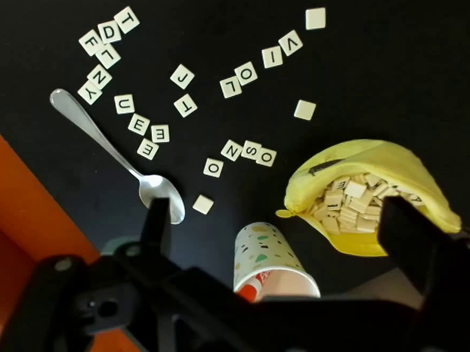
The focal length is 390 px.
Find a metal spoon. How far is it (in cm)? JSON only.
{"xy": [95, 130], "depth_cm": 42.6}
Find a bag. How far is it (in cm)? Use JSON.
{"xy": [385, 163], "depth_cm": 39.8}
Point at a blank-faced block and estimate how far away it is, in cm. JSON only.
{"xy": [203, 204], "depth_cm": 46.1}
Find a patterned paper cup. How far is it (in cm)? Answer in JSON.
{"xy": [265, 254], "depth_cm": 39.8}
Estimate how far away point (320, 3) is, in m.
0.386
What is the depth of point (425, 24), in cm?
39.6
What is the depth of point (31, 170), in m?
0.445
